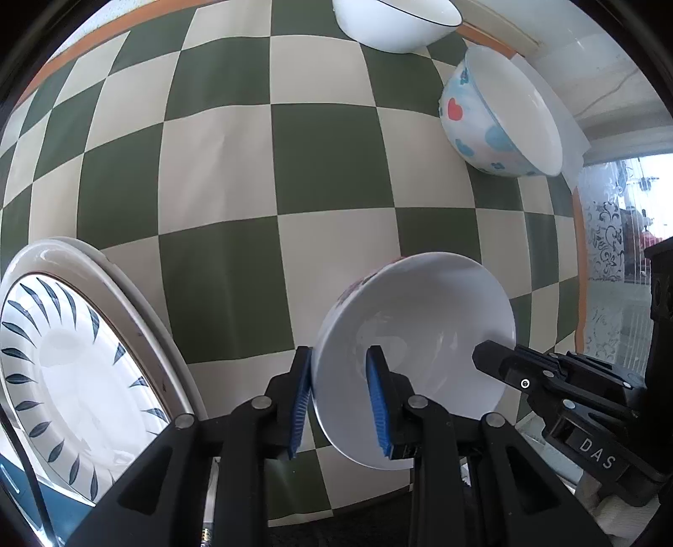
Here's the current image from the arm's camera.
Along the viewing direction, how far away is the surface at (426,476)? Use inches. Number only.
2

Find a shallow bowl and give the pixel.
(419,358)

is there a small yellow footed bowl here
no

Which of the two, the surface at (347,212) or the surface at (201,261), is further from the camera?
surface at (347,212)

